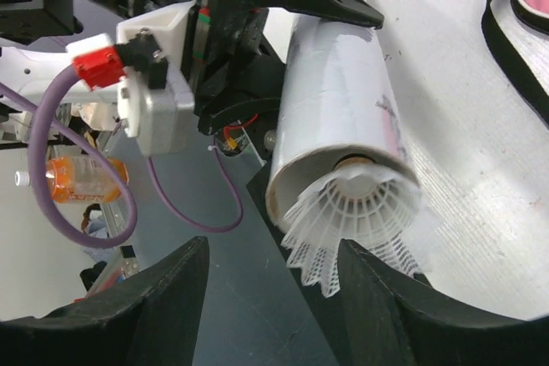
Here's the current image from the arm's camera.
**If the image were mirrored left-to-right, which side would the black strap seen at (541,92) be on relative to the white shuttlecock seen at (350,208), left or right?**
left

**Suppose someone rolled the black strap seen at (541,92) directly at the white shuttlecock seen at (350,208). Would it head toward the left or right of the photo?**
left

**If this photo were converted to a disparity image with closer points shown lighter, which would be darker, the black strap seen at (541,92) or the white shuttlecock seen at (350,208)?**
the black strap

